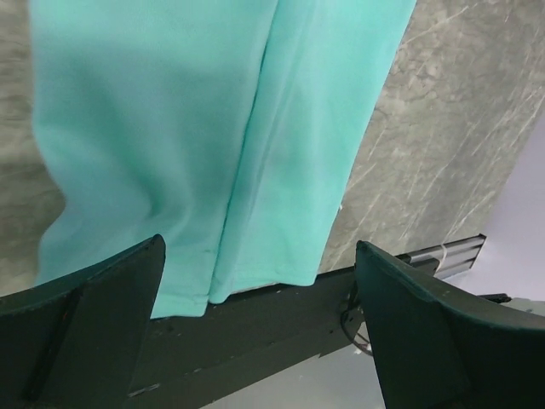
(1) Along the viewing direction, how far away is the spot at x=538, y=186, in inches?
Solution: 22 in, roughly.
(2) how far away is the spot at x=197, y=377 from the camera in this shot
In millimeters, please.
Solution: About 279 mm from the camera.
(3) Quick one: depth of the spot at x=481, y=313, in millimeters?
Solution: The depth is 70 mm.
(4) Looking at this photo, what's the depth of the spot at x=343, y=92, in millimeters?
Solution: The spot at x=343, y=92 sits about 238 mm away.
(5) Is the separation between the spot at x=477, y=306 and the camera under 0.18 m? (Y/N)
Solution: Y
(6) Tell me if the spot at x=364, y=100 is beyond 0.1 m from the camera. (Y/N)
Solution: Y
